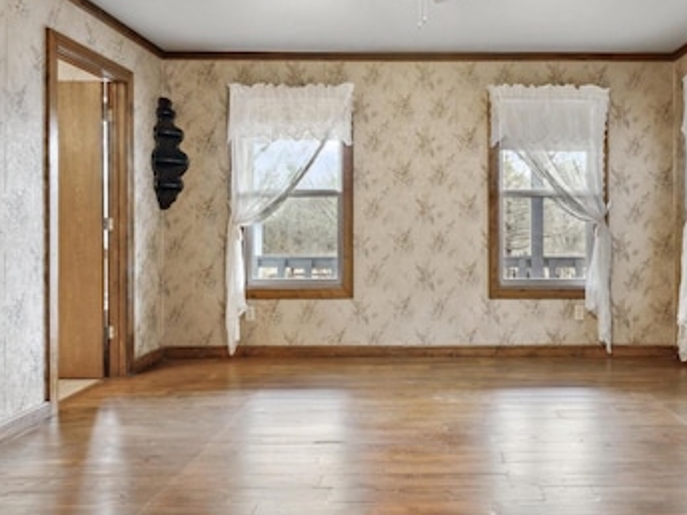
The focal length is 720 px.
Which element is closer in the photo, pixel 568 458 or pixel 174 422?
pixel 568 458

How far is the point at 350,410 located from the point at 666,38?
3654mm

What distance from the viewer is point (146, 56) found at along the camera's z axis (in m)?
5.77

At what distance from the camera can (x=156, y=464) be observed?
3.49 m

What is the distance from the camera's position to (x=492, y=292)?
5.91 m

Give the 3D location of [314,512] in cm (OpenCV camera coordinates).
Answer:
(-10, 97, 281)

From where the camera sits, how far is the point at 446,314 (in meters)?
5.95

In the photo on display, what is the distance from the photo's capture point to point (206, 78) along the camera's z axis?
6.11m

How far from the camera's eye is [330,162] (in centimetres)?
607

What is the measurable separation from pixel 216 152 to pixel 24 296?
2329 mm

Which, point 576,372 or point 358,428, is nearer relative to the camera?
point 358,428

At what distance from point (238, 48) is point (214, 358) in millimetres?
2546

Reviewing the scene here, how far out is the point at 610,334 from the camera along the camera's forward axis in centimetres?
575

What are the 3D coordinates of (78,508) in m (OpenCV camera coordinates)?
(-1.02, 0.97, 2.98)

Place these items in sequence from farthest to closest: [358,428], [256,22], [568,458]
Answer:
1. [256,22]
2. [358,428]
3. [568,458]

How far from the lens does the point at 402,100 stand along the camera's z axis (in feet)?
19.4

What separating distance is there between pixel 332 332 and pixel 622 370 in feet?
7.67

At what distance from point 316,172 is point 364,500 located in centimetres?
360

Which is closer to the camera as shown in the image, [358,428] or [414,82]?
[358,428]

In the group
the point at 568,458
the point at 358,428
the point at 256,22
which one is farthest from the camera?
the point at 256,22

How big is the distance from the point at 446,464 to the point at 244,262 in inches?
128

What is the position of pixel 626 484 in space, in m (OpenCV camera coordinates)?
(1.20, 0.96, 2.96)

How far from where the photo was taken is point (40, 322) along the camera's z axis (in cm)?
433
